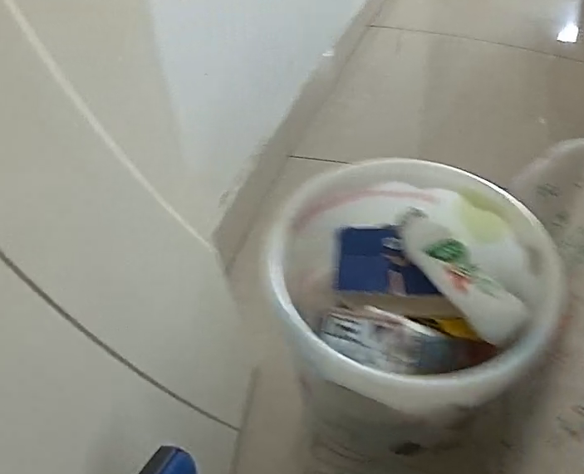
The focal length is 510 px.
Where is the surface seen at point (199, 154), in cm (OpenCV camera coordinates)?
(-11.5, -10.2, 62.1)

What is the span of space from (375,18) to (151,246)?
1.200m

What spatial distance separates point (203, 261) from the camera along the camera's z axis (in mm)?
430

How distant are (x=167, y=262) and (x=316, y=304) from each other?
12.8 centimetres

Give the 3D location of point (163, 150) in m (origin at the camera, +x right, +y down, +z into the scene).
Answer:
(-0.090, -0.061, 0.345)

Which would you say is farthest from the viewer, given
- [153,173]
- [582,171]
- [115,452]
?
[582,171]

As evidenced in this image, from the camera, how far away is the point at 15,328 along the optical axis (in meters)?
0.211

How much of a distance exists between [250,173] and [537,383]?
57.0cm

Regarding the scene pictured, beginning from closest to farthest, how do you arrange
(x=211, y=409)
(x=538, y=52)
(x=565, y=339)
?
(x=565, y=339) → (x=211, y=409) → (x=538, y=52)

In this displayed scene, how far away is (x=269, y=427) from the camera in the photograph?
565mm

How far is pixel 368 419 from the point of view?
307mm

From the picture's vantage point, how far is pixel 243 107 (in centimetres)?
71.2

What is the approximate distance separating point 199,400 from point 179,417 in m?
0.047

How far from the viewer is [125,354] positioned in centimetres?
31.1

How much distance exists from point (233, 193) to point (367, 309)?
456mm

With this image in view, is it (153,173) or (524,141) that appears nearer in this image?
(153,173)

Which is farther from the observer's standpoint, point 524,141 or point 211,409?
point 524,141

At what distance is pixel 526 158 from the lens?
856 millimetres

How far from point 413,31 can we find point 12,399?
1.296 metres

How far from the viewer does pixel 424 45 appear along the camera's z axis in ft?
3.920

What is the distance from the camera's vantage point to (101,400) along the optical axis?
0.283 m

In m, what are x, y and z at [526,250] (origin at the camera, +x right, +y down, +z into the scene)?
(0.158, 0.006, 0.323)

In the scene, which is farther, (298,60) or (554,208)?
(298,60)
